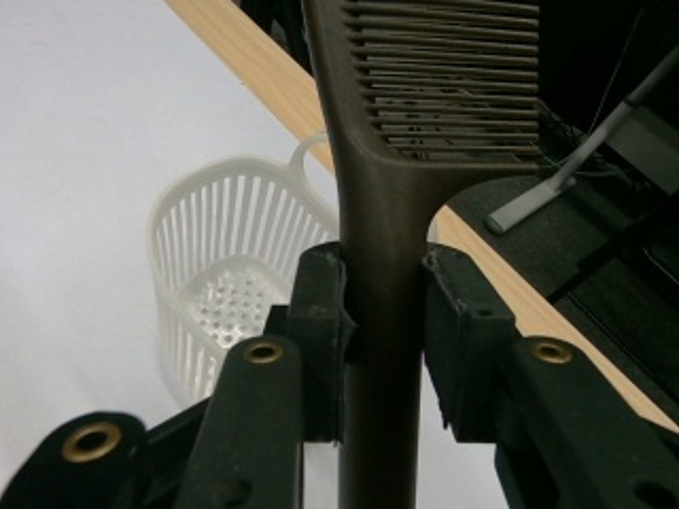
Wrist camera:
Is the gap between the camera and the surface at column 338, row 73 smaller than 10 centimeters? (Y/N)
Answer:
Y
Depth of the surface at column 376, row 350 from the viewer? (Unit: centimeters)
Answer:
9 centimeters
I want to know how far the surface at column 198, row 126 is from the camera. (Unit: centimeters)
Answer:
38 centimeters
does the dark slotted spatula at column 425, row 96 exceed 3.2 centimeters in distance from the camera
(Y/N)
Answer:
Y
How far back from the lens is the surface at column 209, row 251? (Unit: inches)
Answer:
11 inches
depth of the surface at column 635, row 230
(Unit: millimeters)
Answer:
955 millimeters
